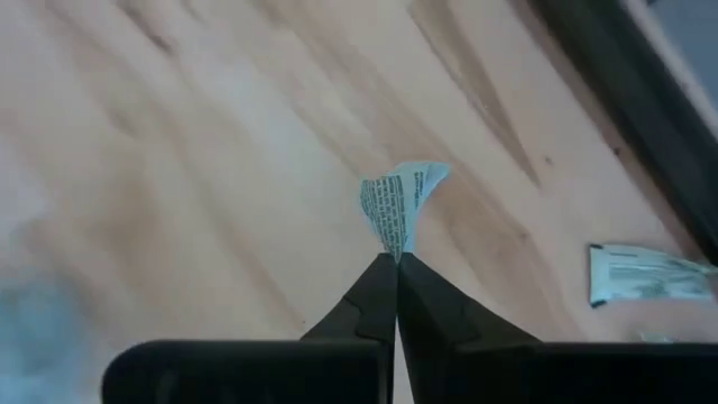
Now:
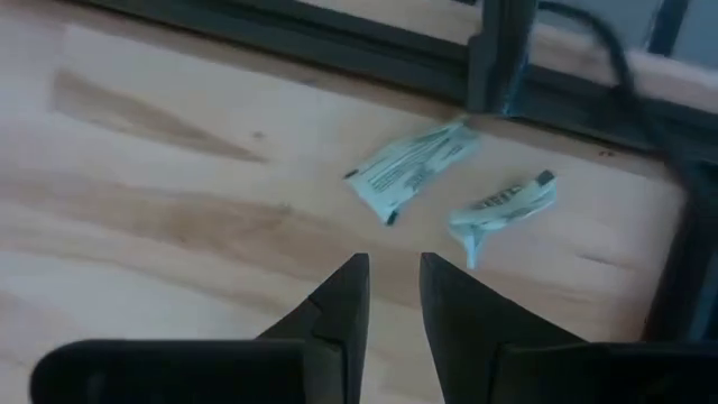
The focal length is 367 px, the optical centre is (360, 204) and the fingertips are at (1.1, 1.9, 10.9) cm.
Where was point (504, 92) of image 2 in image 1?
out of view
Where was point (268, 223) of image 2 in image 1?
[502, 234]
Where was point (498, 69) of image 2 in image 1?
out of view
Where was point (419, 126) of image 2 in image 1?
[673, 249]
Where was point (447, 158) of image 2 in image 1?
[686, 292]
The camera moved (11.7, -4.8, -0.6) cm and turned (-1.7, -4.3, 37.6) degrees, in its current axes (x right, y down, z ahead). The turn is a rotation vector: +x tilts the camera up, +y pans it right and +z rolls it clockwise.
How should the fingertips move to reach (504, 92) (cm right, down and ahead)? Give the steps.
Same point in image 1: out of view, so can't triangulate
Estimated depth: about 13.7 cm
Right of the camera = (x - centre x) * depth / focal length = (504 - 360) * 13.7 / 367 = 5.4 cm
Down from the camera = (y - centre y) * depth / focal length = (92 - 204) * 13.7 / 367 = -4.2 cm
Offset = (right, down, depth) - fingertips = (5.4, -4.2, 13.7) - (1.1, 1.9, 10.9) = (4.3, -6.1, 2.8) cm
If I closed now, would that point be between the fingertips? no
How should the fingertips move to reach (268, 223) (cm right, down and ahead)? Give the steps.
Same point in image 1: (502, 234)
Lens distortion: small
With the camera's turn undone = (502, 234) rotated by (1.7, 4.3, -37.6) degrees = (518, 120)
Parallax in x = 518 - 268 = 250 px
Pixels from centre = 518 - 360 = 158 px
Depth = (focal length * move right - pixels from centre * move ahead) / parallax = (367 * 11.7 - 158 * (-0.6)) / 250 = (4293.9 - (-94.8)) / 250 = 4388.7 / 250 = 17.6 cm
Right of the camera = (x - centre x) * depth / focal length = (268 - 360) * 17.6 / 367 = -4.4 cm
Down from the camera = (y - centre y) * depth / focal length = (223 - 204) * 17.6 / 367 = 0.9 cm
Offset = (right, down, depth) - fingertips = (-4.4, 0.9, 17.6) - (1.1, 1.9, 10.9) = (-5.5, -1.0, 6.7) cm
If I closed now, would that point be between the fingertips? no
